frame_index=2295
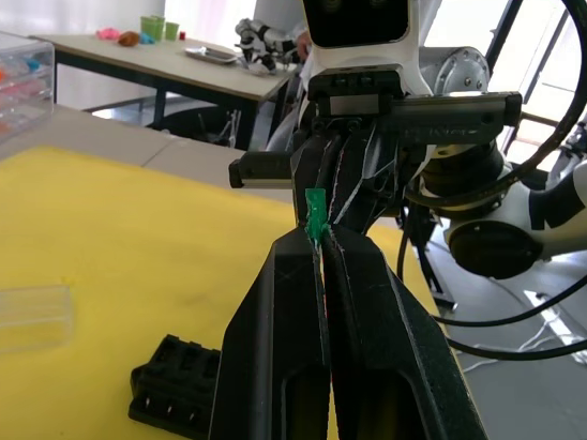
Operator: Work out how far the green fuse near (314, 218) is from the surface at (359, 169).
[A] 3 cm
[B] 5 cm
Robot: A
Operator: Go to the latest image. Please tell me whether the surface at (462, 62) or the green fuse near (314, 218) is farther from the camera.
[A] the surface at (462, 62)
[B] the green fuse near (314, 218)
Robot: A
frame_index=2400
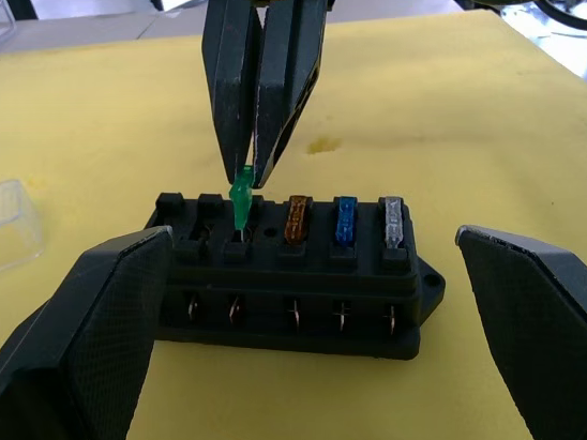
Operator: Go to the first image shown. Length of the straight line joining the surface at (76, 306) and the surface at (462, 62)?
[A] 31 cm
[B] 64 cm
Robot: A
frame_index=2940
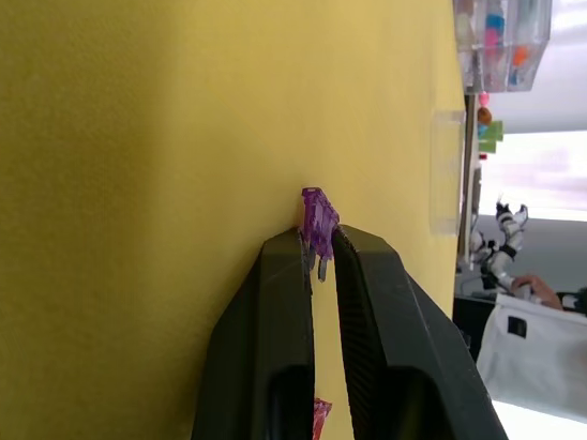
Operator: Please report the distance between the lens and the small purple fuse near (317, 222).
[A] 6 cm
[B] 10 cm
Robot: B
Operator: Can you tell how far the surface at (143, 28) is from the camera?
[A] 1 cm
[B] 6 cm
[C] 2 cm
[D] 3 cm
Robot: B
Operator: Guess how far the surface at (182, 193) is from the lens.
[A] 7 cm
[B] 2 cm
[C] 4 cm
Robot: A
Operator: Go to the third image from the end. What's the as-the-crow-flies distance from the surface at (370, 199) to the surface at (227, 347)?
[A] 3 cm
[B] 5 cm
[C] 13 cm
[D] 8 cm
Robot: D
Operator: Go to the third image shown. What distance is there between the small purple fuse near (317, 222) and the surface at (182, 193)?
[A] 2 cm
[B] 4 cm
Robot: B
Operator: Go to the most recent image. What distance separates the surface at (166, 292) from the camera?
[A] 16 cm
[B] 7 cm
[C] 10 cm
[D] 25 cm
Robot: B
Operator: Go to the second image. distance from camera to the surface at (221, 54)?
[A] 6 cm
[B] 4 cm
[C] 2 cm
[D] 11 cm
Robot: D
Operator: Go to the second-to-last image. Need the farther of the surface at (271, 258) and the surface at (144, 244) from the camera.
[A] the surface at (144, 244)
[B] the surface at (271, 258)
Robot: B
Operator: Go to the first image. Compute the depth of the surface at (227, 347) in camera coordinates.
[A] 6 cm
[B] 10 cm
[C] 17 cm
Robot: A
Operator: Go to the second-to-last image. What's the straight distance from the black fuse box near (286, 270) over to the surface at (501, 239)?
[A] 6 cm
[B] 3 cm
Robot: A
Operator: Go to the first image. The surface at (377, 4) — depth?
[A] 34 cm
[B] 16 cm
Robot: B
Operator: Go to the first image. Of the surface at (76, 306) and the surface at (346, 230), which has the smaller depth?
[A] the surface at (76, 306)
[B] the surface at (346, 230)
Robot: B
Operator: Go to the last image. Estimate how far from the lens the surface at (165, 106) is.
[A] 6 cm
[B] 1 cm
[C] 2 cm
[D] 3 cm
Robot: A
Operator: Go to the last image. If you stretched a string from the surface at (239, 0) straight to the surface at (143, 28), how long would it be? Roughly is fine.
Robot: 3 cm
